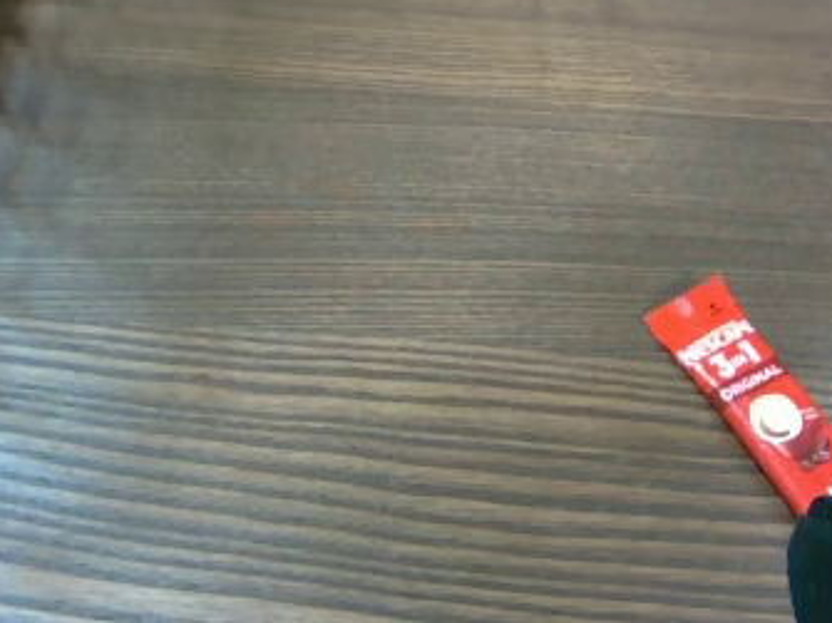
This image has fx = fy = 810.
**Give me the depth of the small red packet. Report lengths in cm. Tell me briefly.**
From where the picture was taken, the small red packet is about 26.4 centimetres away.

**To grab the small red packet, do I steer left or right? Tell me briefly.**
Relative to the gripper, the small red packet is on the right.

